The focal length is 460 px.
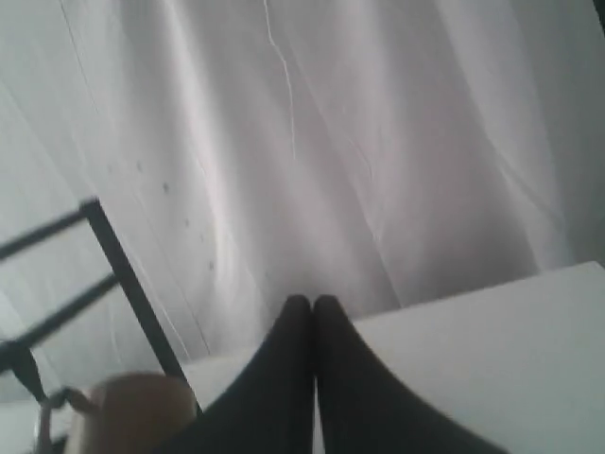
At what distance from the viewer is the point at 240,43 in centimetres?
71.5

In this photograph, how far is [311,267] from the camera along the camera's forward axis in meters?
0.81

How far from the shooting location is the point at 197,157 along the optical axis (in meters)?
0.77

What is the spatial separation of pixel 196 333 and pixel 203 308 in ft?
0.18

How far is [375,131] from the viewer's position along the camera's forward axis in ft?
2.39

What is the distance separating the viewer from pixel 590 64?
2.176ft

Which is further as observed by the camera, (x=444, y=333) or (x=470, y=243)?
(x=470, y=243)

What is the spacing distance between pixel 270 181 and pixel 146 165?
0.704 ft

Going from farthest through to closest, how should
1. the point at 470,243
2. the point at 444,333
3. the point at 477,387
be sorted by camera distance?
1. the point at 470,243
2. the point at 444,333
3. the point at 477,387

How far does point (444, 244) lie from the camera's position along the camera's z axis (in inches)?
29.93

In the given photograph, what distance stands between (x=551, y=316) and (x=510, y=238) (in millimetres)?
143

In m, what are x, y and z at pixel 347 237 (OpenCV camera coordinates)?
(0.078, 0.049, 0.783)

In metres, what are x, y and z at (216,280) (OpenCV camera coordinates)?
(-0.153, 0.129, 0.836)

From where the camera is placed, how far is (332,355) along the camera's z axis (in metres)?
0.09

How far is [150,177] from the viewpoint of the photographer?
0.80 m

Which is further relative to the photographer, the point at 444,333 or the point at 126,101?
the point at 126,101

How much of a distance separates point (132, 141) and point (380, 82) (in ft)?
1.37

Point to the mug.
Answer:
[137, 408]
